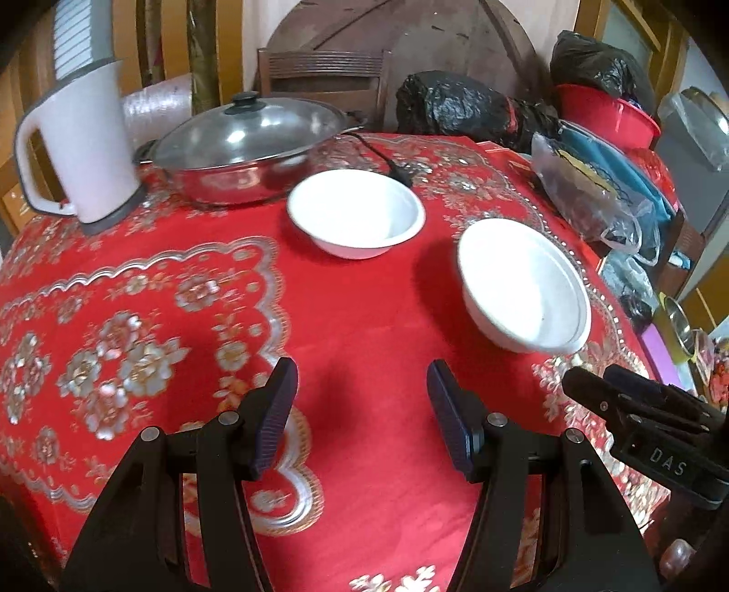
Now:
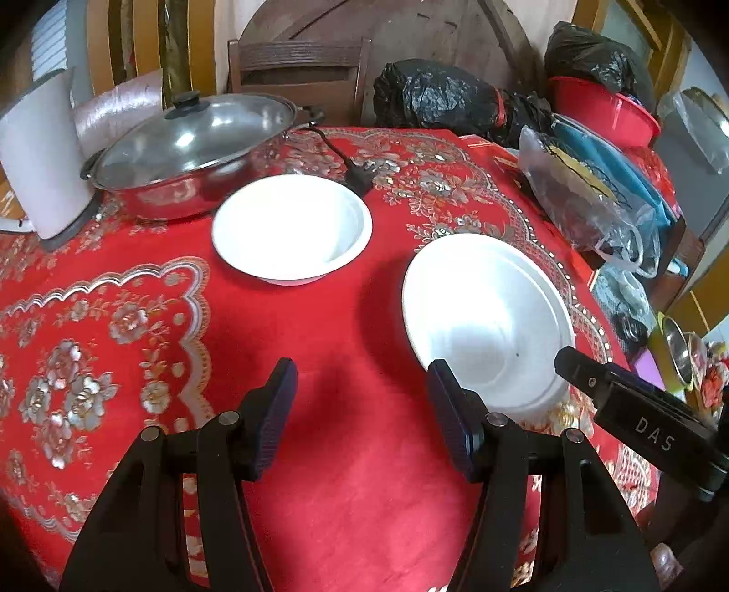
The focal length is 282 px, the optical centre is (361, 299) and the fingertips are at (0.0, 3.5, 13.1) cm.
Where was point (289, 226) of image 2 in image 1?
[349, 212]
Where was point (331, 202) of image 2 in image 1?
[385, 193]
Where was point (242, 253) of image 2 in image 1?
[321, 227]
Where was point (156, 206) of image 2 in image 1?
[219, 190]
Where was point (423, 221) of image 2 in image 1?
[456, 213]
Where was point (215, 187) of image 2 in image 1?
[277, 177]
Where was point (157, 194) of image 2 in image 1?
[222, 179]
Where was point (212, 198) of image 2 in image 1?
[274, 187]
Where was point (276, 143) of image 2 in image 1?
[329, 144]
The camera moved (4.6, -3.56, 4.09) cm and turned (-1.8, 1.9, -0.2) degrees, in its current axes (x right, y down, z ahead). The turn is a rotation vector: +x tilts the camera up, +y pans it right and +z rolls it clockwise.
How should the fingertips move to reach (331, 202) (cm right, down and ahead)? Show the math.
Match in image 1: (385, 193)
Lens distortion: too large to triangulate
Estimated depth ≈ 25.5 cm
Right of the camera ≈ -2.8 cm
Down from the camera ≈ -9.2 cm
Offset = (right, down, depth) − fingertips = (-2.8, -9.2, 25.5) − (0.0, 3.5, 13.1) = (-2.8, -12.7, 12.4) cm
Between the fingers? no
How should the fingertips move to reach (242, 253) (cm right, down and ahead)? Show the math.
Match in image 1: (321, 227)
Lens distortion: too large to triangulate
Estimated depth ≈ 21.8 cm
Right of the camera ≈ -9.9 cm
Down from the camera ≈ -3.8 cm
Offset = (right, down, depth) − fingertips = (-9.9, -3.8, 21.8) − (0.0, 3.5, 13.1) = (-9.9, -7.3, 8.7) cm
Between the fingers? no
